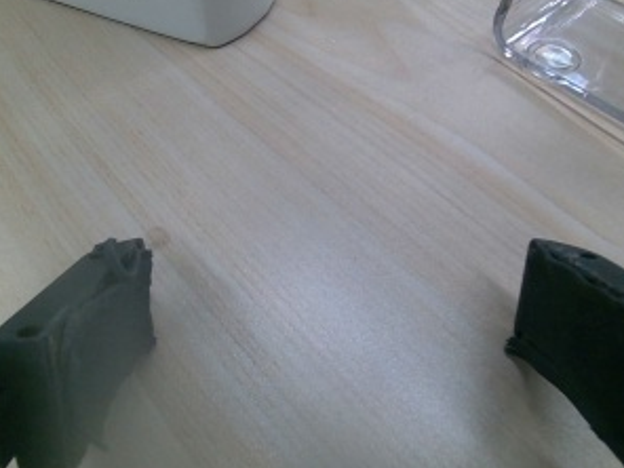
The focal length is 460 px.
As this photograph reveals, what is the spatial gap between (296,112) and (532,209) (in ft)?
0.225

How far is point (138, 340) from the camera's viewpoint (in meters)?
0.091

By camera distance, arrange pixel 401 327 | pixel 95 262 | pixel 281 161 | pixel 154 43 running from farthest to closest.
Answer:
1. pixel 154 43
2. pixel 281 161
3. pixel 401 327
4. pixel 95 262

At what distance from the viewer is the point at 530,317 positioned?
3.37 inches

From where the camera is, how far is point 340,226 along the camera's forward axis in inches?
4.52

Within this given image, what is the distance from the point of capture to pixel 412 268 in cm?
11.0

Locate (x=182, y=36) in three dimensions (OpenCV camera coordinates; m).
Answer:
(-0.041, -0.063, 0.144)

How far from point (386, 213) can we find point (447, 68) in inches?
2.27

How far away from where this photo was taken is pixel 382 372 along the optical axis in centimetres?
9.8

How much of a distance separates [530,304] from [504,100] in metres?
0.076

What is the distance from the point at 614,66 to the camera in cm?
14.5

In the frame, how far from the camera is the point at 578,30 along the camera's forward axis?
6.02 inches

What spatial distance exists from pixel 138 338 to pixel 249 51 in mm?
98

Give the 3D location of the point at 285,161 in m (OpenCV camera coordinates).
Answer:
(-0.007, -0.020, 0.124)

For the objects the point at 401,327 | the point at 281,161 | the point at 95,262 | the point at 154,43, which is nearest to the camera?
the point at 95,262

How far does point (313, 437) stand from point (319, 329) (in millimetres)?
22

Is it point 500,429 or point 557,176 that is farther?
point 557,176

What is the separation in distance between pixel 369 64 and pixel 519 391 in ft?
0.330

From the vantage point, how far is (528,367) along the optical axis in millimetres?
99

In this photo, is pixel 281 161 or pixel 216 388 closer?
pixel 216 388

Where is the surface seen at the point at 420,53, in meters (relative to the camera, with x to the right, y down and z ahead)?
(0.034, -0.057, 0.146)

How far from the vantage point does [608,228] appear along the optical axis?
0.383ft

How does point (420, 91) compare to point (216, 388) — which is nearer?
point (216, 388)
